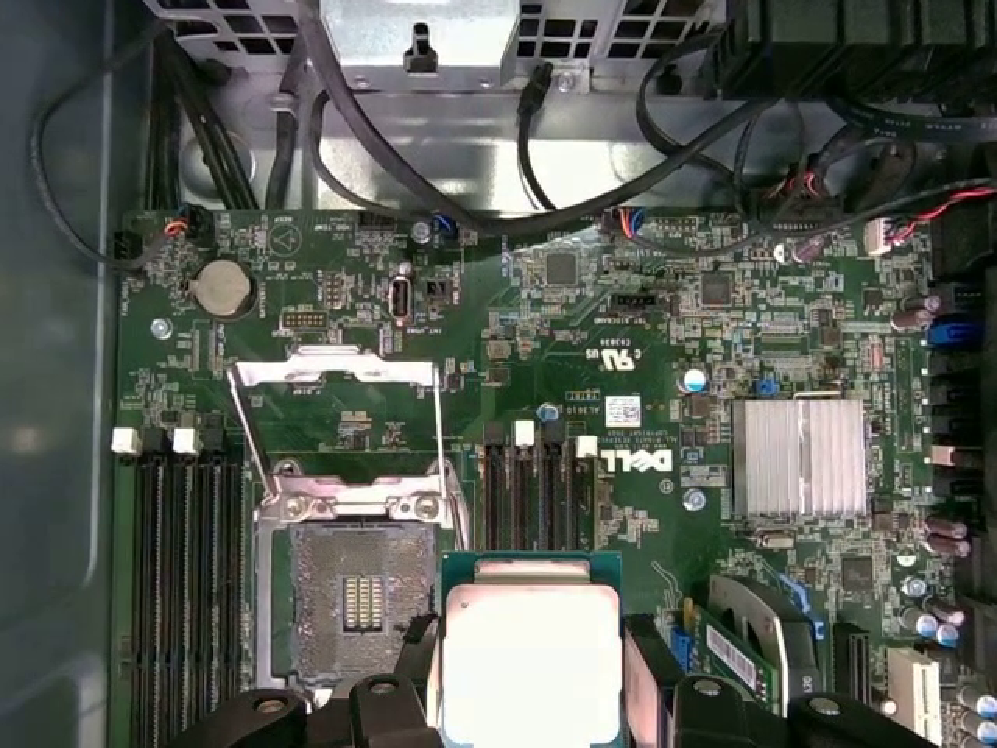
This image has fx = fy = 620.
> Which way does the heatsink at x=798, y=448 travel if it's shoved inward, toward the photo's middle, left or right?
Left
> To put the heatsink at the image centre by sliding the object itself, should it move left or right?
Left
